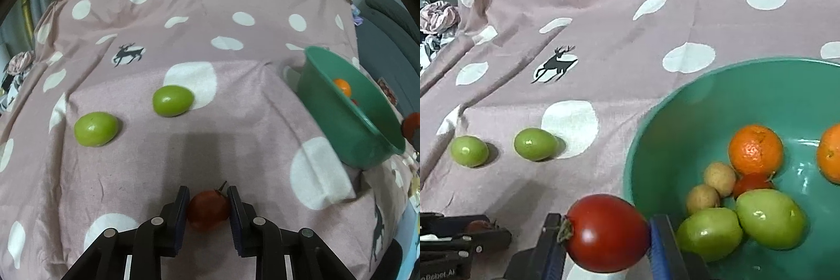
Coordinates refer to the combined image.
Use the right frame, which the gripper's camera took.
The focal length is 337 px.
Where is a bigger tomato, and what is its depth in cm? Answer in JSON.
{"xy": [606, 233], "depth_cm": 10.5}
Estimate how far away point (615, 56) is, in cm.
46.3
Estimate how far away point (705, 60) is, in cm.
39.3
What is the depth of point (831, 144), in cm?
20.7
